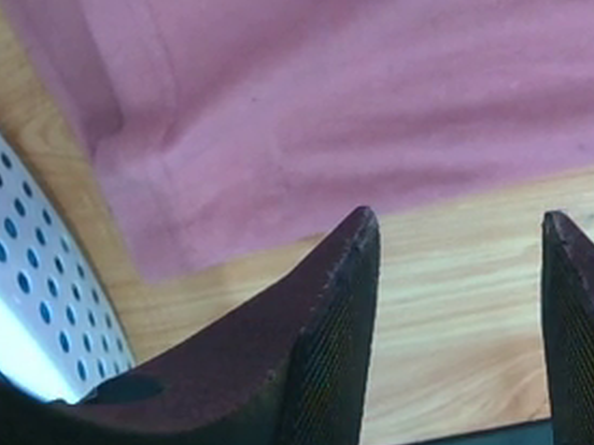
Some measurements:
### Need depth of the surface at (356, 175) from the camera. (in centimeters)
28.9 centimeters

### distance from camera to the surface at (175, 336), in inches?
13.2 inches

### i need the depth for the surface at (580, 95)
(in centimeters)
26.4 centimeters

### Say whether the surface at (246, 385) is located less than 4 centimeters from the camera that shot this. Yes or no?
no

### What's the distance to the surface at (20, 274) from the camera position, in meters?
0.254 meters

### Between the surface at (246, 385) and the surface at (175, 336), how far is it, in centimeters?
26.1 centimeters

